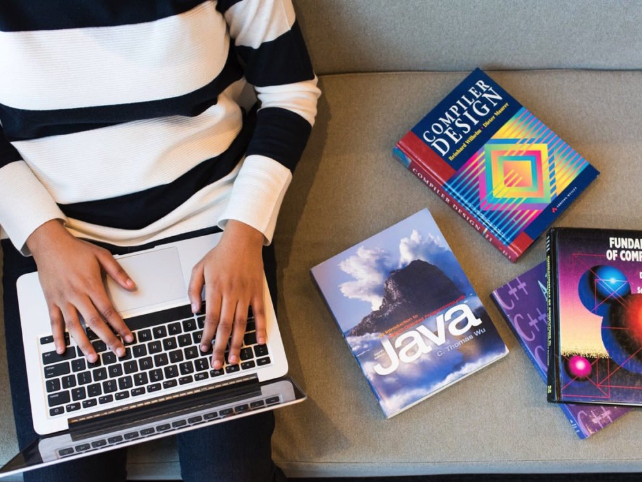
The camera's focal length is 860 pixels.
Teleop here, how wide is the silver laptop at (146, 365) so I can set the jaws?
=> 11.8 inches
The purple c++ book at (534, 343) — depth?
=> 43.9 inches
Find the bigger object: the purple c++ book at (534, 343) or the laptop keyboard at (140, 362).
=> The laptop keyboard
